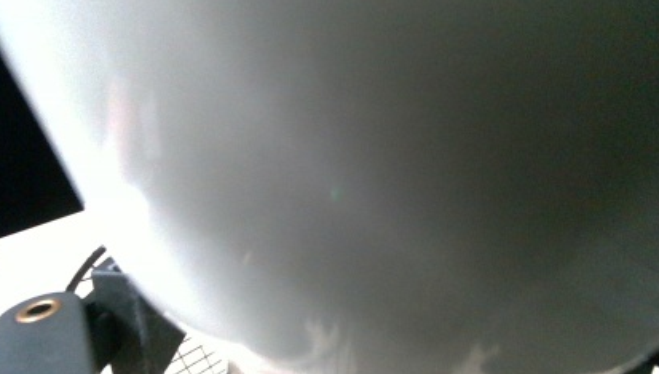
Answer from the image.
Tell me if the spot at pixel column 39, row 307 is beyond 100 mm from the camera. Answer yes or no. No
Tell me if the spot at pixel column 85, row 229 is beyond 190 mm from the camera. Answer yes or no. Yes
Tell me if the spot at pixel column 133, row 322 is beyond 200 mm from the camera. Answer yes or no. No
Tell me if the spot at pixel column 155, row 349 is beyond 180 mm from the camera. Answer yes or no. No
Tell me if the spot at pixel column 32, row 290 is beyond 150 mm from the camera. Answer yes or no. Yes
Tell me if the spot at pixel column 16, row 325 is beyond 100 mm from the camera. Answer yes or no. No
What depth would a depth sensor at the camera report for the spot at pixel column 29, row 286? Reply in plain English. Maybe 337 mm.
